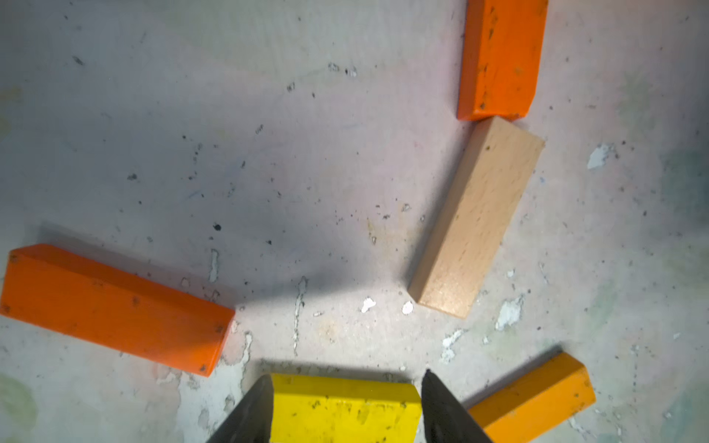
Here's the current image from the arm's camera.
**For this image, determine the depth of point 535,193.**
Estimated at 5.2 inches.

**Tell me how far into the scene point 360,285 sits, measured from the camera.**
Around 5.2 inches.

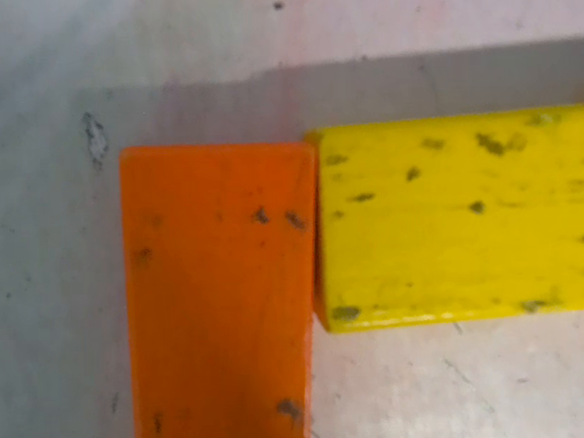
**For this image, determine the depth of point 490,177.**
Estimated at 2.9 inches.

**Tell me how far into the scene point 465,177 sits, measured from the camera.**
Around 2.9 inches.

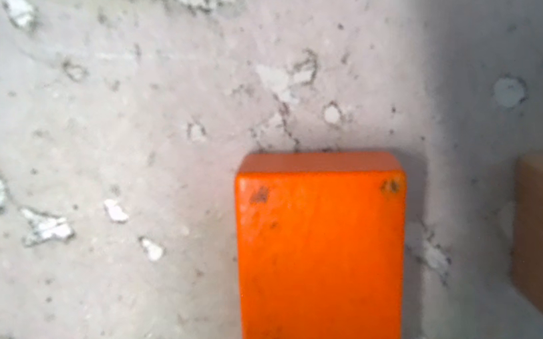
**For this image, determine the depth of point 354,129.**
Estimated at 3.4 inches.

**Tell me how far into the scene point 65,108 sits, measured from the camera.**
Around 3.3 inches.

